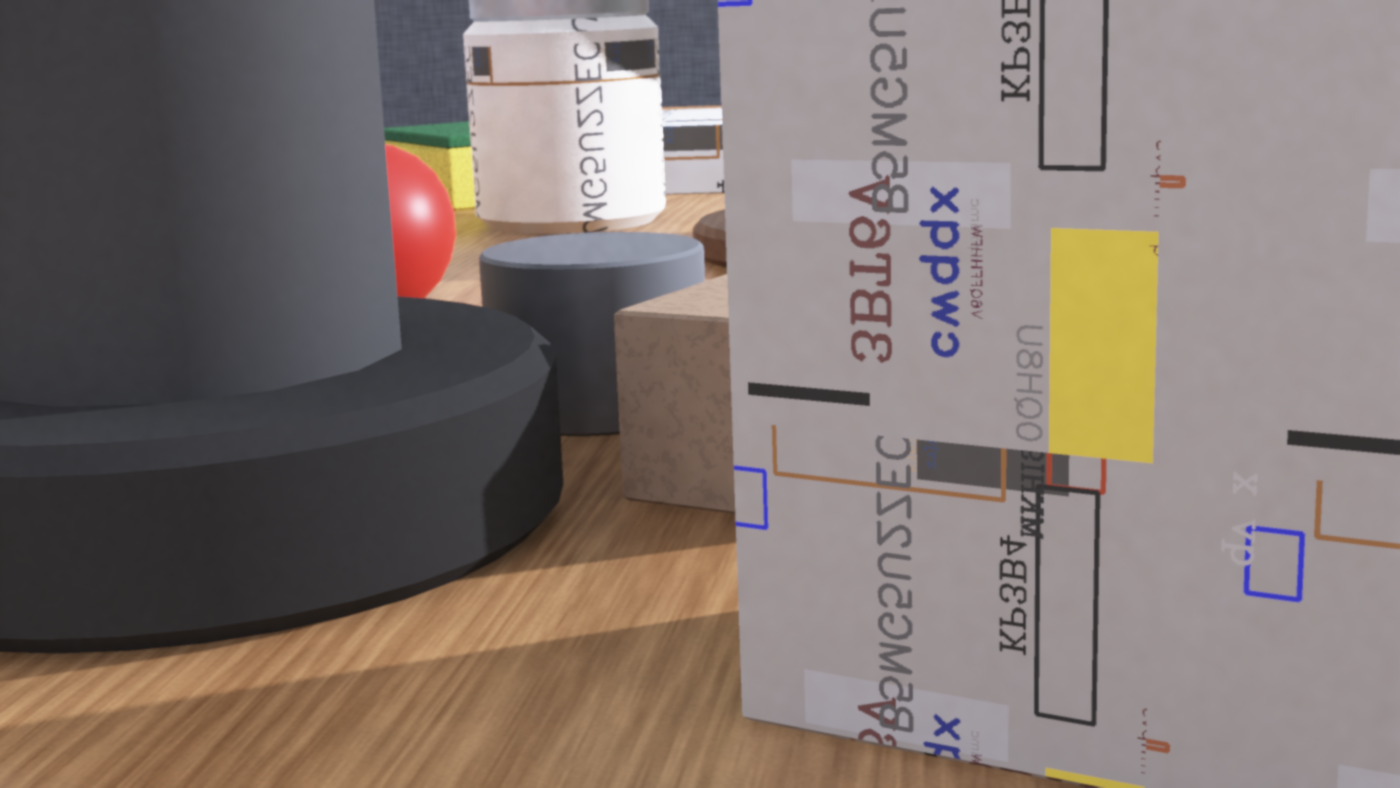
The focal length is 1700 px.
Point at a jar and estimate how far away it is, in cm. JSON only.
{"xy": [564, 115], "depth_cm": 72.6}
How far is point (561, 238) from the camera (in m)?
0.433
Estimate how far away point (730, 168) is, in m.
0.222
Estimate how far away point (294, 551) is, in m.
0.277
